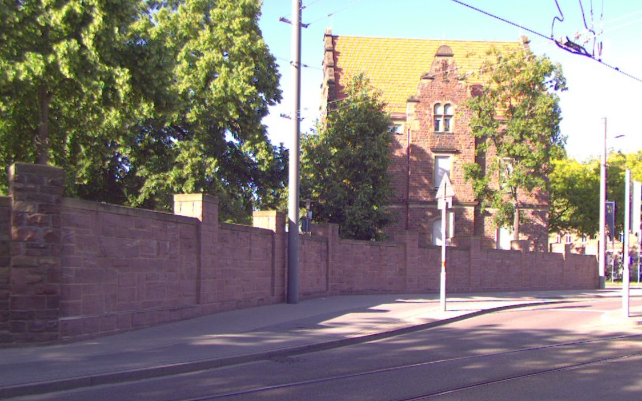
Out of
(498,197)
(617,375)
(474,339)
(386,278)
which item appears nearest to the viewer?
(617,375)

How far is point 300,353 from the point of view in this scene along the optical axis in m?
9.08

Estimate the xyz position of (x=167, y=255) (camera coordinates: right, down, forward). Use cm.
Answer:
(-325, 112, 1174)

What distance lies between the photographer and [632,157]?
2317 inches

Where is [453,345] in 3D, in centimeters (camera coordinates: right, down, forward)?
(240, 254, 1010)

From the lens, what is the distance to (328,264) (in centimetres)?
2129

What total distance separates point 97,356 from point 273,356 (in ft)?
8.73

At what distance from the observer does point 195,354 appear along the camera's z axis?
8.05 meters

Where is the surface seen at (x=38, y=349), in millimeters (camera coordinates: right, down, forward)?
(-4129, 2089, 7894)

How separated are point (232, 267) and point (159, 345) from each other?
230 inches

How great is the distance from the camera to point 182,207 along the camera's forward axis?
1290 centimetres

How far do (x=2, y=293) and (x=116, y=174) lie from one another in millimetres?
30274

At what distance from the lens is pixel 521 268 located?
3100 centimetres

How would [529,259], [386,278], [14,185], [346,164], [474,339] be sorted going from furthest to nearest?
[529,259] > [346,164] > [386,278] > [474,339] > [14,185]

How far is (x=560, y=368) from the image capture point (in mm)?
8149

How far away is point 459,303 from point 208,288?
896cm

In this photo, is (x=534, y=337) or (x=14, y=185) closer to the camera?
(x=14, y=185)

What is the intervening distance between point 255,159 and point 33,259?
26.6 meters

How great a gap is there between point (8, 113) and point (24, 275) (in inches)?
416

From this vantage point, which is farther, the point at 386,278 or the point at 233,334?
the point at 386,278

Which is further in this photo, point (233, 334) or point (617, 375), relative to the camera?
point (233, 334)

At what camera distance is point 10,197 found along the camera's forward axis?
8.56 meters

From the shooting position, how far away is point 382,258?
23488mm
